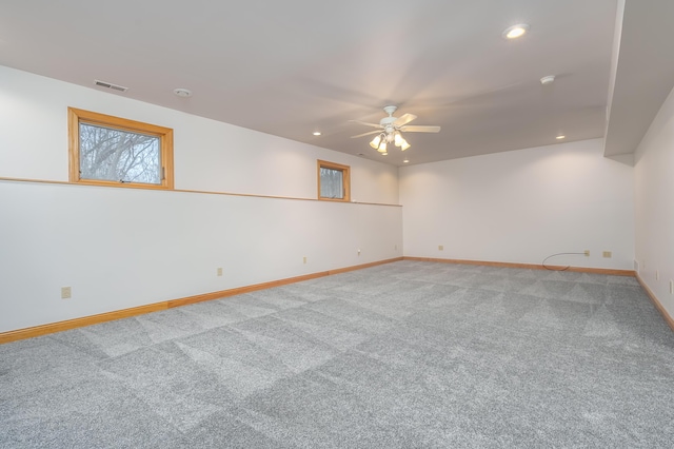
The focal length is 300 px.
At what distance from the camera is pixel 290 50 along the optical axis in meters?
2.59

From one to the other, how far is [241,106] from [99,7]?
1837mm

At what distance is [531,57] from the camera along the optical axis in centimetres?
271

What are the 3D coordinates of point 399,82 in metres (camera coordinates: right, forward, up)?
(0.65, 3.16, 1.48)

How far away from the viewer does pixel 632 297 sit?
12.6 ft

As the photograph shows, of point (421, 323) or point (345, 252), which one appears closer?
point (421, 323)

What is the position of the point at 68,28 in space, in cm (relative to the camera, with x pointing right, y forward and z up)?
(-201, 227, 146)

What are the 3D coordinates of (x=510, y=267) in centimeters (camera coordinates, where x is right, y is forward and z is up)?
(366, 640, -90)

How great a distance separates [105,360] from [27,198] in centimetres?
184

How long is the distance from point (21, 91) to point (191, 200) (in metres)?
1.84

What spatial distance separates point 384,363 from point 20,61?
4.08 metres

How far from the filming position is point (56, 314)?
301 centimetres

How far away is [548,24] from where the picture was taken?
7.41 feet

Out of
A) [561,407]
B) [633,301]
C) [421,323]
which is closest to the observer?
[561,407]

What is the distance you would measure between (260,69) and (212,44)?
0.50m

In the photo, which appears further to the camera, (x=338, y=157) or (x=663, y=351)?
(x=338, y=157)

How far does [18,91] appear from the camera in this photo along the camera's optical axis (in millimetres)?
2877

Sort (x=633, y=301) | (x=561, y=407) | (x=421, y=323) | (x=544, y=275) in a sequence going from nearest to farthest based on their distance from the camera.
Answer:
(x=561, y=407)
(x=421, y=323)
(x=633, y=301)
(x=544, y=275)

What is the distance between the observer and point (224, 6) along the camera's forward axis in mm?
2055

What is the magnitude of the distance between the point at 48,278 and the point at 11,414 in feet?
5.64

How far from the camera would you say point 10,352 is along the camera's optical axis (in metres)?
2.53

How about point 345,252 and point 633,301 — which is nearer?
point 633,301

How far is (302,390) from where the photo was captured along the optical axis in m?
1.88
